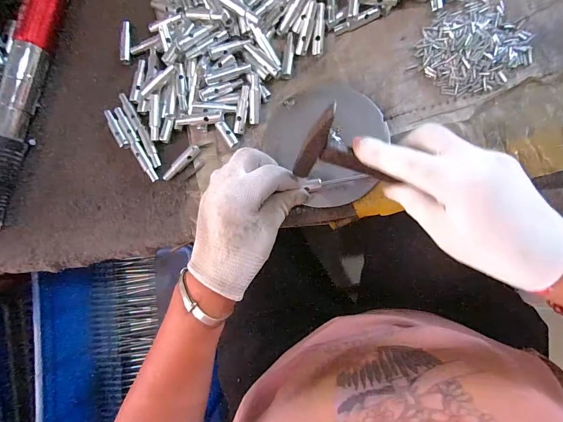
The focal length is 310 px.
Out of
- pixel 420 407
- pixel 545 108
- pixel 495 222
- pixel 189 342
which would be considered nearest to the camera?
pixel 495 222

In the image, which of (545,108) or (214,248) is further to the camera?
(545,108)

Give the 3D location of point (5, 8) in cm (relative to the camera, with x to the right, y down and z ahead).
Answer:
(-31.2, -22.8, 35.5)

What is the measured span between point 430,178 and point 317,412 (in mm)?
204

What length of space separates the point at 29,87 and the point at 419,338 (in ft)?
1.68

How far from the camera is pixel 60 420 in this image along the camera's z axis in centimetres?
55.9

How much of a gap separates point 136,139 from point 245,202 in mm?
176

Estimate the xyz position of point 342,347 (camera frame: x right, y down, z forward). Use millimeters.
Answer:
(64, 143, 329)

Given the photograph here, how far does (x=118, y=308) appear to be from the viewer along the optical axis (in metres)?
0.67

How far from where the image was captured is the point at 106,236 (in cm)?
64.8

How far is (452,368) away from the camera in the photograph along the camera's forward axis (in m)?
0.25

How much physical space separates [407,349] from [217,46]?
0.36 meters

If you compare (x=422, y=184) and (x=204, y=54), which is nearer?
(x=422, y=184)

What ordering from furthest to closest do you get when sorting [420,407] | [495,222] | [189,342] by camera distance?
[189,342], [420,407], [495,222]

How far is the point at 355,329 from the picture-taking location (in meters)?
0.36

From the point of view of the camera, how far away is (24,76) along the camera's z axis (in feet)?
1.19

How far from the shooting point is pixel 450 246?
239 millimetres

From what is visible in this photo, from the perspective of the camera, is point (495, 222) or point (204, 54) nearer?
point (495, 222)

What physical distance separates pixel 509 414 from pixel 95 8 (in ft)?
1.97

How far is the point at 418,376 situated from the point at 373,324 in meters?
0.10

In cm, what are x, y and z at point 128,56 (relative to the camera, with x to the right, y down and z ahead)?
(-18.1, -18.4, 37.3)

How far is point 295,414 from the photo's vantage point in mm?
262

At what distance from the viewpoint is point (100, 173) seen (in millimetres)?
611
